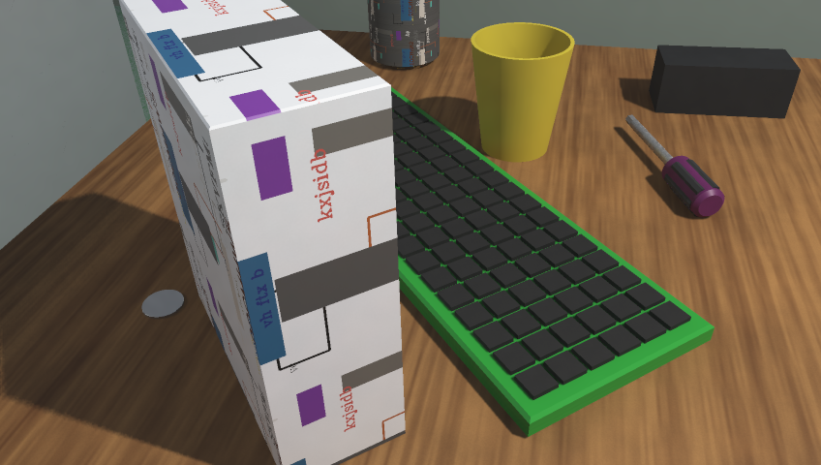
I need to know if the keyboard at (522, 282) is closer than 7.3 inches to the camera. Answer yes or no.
No
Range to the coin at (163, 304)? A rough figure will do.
17 inches
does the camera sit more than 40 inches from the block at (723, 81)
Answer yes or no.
No
